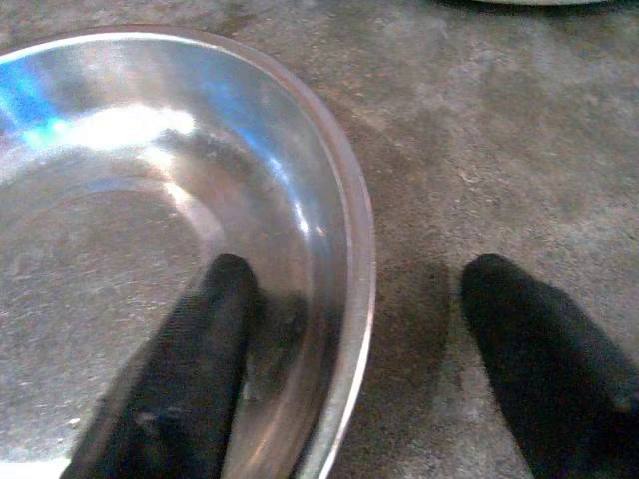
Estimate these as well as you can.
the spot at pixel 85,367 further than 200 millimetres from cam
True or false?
false
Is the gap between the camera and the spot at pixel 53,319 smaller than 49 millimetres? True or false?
false
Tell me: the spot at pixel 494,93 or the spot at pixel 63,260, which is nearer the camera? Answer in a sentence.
Of the spot at pixel 494,93 and the spot at pixel 63,260, nearest the camera position is the spot at pixel 63,260.
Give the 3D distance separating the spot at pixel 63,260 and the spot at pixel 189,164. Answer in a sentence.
Going straight from the spot at pixel 63,260 to the spot at pixel 189,164 covers 49 millimetres.
